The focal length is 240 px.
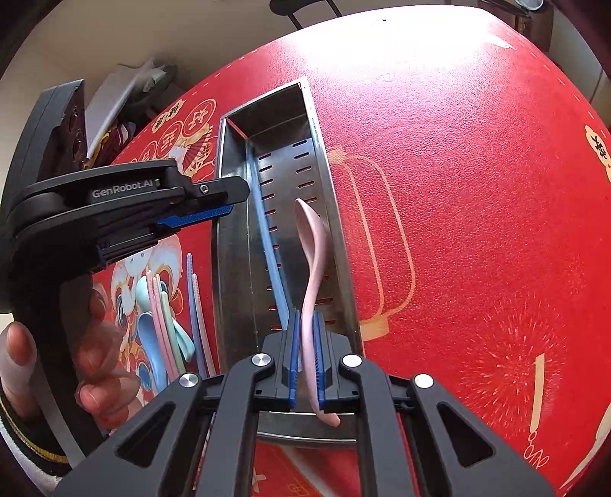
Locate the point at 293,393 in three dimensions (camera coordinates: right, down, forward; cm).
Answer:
(-0.4, 4.7, 7.0)

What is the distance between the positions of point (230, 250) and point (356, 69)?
0.24 meters

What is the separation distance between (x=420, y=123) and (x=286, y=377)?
0.21 m

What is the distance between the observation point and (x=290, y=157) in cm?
20.7

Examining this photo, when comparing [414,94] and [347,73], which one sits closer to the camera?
[414,94]

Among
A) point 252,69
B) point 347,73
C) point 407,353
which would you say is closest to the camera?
point 407,353

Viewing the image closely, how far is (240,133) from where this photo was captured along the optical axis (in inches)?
8.66

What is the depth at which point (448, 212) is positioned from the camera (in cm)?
14.5

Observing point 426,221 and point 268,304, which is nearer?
point 426,221

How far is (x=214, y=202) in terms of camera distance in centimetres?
13.9

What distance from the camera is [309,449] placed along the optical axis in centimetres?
14.2

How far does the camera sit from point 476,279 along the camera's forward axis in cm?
12.9

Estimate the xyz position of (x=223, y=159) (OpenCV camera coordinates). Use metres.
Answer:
(-0.071, -0.084, 0.189)

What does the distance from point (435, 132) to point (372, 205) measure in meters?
0.09

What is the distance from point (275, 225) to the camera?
0.20 metres

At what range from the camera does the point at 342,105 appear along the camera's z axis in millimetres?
200

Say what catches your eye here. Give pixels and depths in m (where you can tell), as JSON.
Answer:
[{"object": "blue chopstick", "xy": [193, 307], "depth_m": 0.210}, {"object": "pink spoon", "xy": [315, 244], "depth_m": 0.133}, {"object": "long steel utensil tray", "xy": [341, 244], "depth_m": 0.128}, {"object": "chair", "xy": [302, 8]}]

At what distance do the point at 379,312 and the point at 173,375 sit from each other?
0.20 metres
